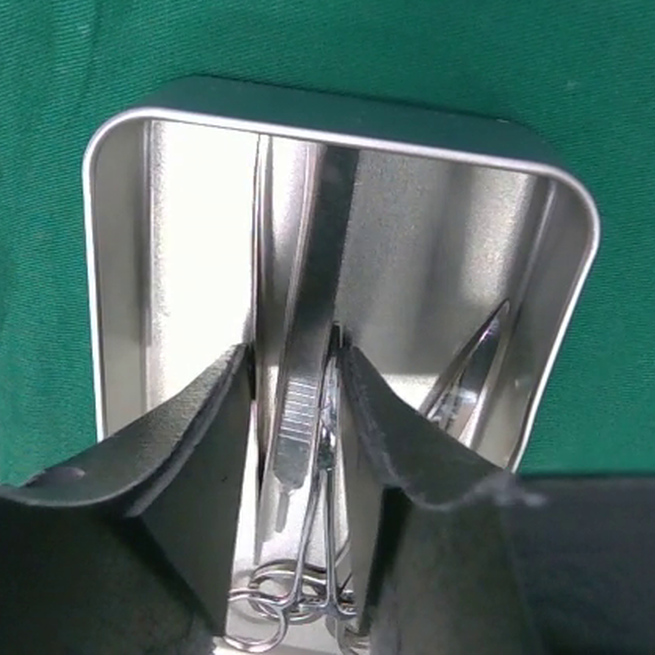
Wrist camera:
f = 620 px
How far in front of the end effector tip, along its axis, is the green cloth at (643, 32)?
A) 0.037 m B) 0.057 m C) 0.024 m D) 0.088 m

C

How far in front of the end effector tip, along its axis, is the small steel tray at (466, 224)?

0.013 m

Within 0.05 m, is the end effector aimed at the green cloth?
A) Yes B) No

B

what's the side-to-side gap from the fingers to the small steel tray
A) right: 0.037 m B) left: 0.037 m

A

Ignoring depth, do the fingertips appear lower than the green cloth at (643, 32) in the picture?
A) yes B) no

A

